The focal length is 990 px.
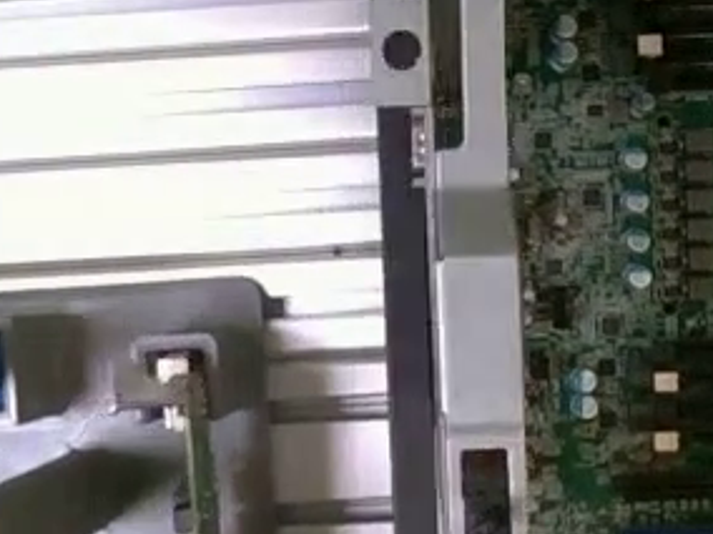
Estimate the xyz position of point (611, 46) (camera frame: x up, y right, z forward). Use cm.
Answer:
(7.8, 9.1, 35.2)

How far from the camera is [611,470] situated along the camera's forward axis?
34.7 centimetres

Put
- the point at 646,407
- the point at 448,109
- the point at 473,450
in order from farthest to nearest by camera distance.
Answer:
the point at 646,407 → the point at 448,109 → the point at 473,450

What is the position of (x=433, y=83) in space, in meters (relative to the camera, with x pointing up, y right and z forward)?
(0.040, 0.017, 0.221)

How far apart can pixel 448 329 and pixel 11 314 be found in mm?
231

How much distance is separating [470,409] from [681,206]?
17.8 centimetres

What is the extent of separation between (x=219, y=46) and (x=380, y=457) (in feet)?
0.552

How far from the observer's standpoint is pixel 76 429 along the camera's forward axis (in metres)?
0.373

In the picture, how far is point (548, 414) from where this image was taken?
0.350 m

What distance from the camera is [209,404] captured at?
349 mm

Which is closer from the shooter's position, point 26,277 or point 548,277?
point 548,277

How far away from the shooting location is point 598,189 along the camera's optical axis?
1.151ft

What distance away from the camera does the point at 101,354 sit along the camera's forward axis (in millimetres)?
374

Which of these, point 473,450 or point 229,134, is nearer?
point 473,450

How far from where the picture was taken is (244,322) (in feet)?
1.226

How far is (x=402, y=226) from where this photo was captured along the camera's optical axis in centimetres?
35.8

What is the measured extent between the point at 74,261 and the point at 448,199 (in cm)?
21.1

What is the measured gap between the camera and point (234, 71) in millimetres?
384

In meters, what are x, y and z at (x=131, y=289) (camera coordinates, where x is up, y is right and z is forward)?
(-0.009, -0.084, 0.376)

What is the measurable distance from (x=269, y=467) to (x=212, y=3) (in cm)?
17.8

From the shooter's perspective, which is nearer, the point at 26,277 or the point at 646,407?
the point at 646,407

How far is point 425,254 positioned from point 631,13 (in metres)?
0.112

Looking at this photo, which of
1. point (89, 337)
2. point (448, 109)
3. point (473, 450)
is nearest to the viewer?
point (473, 450)
